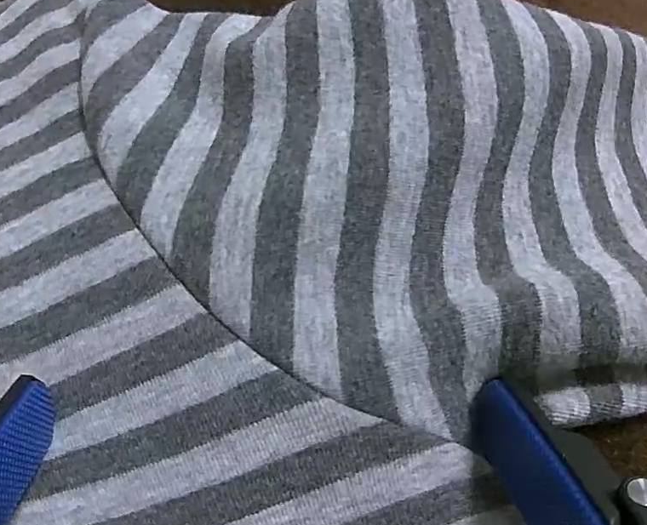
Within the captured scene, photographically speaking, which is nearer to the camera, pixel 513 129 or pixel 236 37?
pixel 513 129

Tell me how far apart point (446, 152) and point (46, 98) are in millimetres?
113

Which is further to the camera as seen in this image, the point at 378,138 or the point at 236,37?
the point at 236,37

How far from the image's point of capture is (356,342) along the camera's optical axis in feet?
0.353

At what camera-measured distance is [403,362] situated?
0.106 meters

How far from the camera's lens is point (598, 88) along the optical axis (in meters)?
0.136

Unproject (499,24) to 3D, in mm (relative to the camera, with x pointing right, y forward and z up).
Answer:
(52, 135, 67)

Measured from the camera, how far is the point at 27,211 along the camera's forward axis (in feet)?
0.385

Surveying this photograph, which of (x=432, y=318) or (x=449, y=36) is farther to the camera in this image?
(x=449, y=36)

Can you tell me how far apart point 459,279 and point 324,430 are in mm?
43

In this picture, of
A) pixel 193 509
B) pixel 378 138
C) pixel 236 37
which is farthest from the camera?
pixel 236 37

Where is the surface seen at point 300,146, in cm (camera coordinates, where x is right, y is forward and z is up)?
(-0.5, 12.5, 2.8)

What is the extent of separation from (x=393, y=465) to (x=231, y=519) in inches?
1.29

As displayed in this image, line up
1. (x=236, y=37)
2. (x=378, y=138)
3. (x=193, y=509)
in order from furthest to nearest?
(x=236, y=37) → (x=378, y=138) → (x=193, y=509)

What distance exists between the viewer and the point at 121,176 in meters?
0.123

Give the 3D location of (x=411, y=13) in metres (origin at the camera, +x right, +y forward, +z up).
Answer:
(0.026, 0.133, 0.068)

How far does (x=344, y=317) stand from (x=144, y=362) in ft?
0.141

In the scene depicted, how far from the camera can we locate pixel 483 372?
105 mm

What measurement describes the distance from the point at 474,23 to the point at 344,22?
3.7 centimetres

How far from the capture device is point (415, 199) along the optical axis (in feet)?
0.392

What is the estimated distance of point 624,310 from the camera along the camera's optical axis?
10.3 cm

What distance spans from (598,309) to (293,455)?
0.233ft

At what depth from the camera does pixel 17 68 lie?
137 mm
